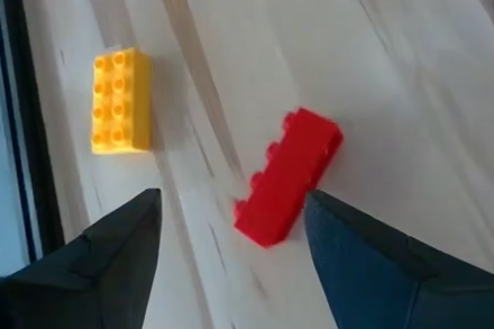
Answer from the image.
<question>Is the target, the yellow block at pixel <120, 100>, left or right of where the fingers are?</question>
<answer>left</answer>
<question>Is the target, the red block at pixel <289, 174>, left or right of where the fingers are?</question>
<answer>right</answer>
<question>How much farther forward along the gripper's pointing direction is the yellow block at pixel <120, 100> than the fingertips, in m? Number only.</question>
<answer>0.123</answer>
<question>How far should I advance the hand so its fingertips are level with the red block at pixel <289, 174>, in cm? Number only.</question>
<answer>5.0</answer>
